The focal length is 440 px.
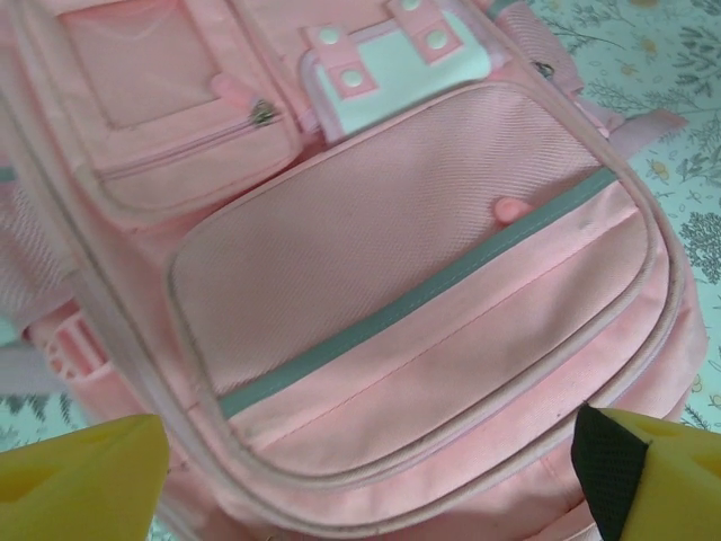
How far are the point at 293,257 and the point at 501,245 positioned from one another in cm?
10.3

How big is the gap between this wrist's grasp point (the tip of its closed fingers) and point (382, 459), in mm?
105

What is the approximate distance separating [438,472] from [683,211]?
29.2 cm

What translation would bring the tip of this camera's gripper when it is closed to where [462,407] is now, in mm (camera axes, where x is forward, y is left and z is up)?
(101, -42, -26)

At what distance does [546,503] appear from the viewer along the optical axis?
207 mm

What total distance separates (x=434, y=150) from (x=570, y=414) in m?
0.15

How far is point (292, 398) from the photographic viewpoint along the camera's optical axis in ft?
0.62

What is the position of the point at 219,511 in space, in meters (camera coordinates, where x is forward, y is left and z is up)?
(0.207, 0.069, -0.114)

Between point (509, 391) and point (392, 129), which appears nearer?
point (509, 391)

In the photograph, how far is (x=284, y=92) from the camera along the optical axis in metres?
0.25

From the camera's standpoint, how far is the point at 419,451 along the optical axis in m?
0.19

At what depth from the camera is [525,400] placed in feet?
0.69

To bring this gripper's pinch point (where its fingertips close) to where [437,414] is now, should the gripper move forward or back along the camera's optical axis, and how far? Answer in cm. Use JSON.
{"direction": "forward", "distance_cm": 10.0}

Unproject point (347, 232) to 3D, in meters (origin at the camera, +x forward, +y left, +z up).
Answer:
(0.223, 0.009, 0.020)

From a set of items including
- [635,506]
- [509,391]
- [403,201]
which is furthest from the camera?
[403,201]

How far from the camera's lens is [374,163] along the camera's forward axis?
240mm

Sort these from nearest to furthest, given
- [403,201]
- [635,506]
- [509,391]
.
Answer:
[635,506] < [509,391] < [403,201]

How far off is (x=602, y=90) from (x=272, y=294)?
1.113 ft

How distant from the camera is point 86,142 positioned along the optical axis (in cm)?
22.0

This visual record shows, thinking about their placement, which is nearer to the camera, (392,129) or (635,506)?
(635,506)

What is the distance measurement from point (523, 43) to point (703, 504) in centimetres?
33.2

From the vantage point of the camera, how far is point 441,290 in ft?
0.69

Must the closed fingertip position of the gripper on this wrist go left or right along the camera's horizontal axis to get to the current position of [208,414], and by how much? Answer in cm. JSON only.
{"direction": "left", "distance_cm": 6.8}

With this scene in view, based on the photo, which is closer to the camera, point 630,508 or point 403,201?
point 630,508

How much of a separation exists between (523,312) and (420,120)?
124 millimetres

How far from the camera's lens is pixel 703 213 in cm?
34.3

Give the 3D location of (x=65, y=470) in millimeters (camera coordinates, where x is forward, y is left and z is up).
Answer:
(68, 46, -31)
